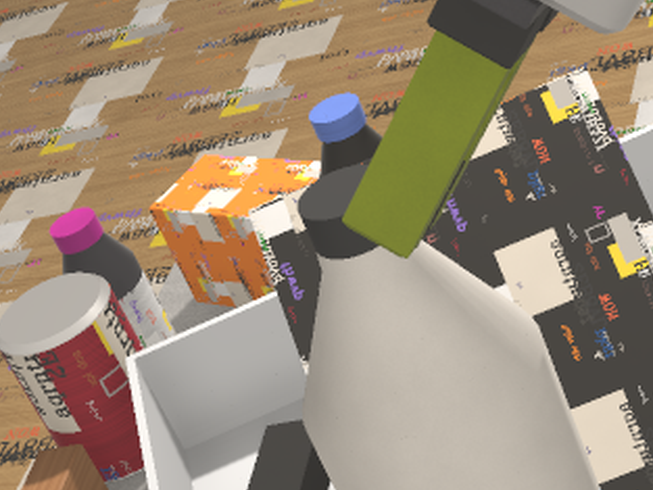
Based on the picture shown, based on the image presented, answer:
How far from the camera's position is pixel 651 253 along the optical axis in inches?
29.84

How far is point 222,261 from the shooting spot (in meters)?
1.104

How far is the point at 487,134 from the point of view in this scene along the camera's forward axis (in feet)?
2.608

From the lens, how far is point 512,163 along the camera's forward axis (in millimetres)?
787

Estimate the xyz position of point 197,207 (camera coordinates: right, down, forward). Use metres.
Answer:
(-0.082, -0.024, 1.090)

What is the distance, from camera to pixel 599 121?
0.784 metres

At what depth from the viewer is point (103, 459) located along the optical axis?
100.3 centimetres

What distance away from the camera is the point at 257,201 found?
106.7 centimetres

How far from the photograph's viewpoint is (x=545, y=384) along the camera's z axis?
1.882ft

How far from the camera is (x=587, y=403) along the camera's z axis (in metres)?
0.742
